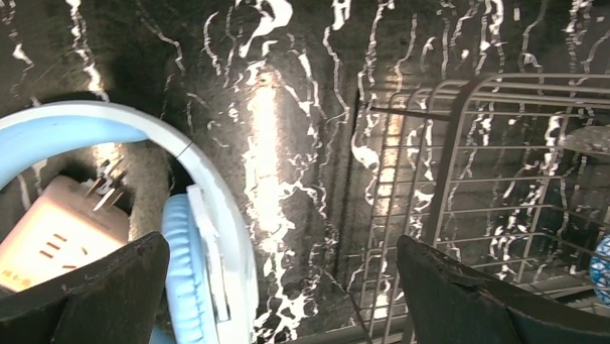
### Is the dish rack at <479, 180> a place that the beige cube plug at <60, 235> reaches by moving closer to the camera or farther from the camera?
Farther.

### Pretend the robot grabs the dish rack at <479, 180> and brings it to the beige cube plug at <60, 235>. Does the gripper carry it left or right in the frame?
Left.

